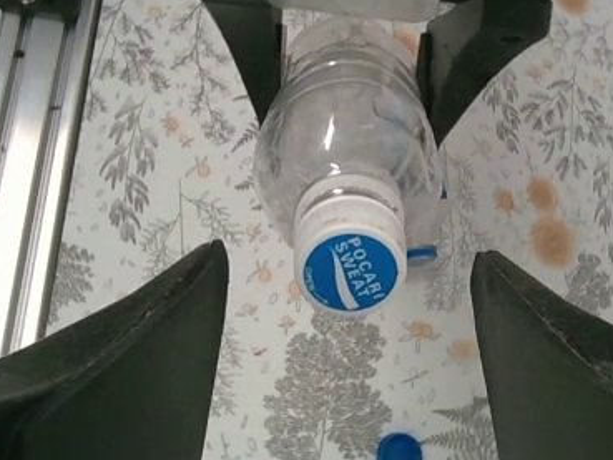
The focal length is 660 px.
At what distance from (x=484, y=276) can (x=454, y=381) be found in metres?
0.372

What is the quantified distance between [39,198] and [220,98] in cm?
14.7

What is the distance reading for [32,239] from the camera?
451 mm

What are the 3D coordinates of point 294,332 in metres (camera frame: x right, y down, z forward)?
(-0.007, 0.072, 0.470)

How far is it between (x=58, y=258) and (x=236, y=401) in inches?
5.98

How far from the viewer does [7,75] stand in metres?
0.475

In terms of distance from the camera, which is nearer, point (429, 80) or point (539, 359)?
point (539, 359)

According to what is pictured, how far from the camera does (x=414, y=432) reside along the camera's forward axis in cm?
47.0

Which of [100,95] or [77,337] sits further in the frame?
[100,95]

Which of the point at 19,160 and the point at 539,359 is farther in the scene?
the point at 19,160

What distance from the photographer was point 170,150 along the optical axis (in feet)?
1.593

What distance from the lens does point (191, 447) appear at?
0.406 ft

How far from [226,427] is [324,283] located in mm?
304

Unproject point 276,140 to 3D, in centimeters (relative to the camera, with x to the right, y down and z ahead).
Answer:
(-0.9, -2.9, 20.8)

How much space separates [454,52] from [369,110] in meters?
0.046

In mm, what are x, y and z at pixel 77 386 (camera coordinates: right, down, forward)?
(-25, 17, 76)

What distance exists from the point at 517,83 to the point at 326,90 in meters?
0.422

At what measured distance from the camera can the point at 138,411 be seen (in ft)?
0.310

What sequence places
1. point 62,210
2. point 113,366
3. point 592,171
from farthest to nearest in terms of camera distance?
1. point 592,171
2. point 62,210
3. point 113,366

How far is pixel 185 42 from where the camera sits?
0.511 meters

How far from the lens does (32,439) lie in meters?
0.065

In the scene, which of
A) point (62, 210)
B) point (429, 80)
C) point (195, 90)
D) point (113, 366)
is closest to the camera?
point (113, 366)

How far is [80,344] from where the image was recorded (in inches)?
3.68
